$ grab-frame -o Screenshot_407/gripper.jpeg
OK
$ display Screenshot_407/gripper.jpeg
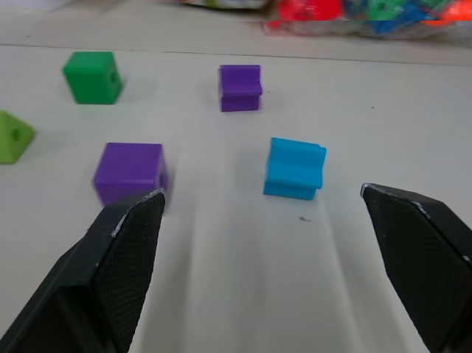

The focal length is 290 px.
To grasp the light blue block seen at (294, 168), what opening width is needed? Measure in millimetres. 31 mm
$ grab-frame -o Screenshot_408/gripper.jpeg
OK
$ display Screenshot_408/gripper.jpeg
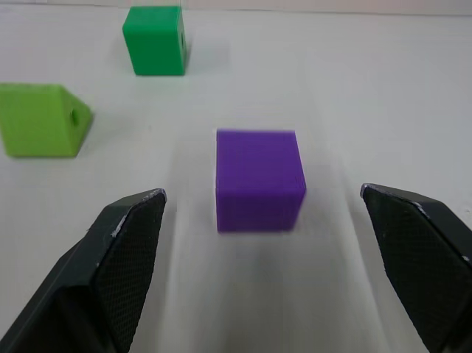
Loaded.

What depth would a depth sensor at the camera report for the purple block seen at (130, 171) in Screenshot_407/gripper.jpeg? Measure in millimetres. 141 mm
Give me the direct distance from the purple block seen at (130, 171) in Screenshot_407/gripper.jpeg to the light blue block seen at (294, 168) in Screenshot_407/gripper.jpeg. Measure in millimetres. 87 mm
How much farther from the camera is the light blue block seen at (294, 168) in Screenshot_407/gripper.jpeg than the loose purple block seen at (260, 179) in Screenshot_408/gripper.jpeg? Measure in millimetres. 71 mm
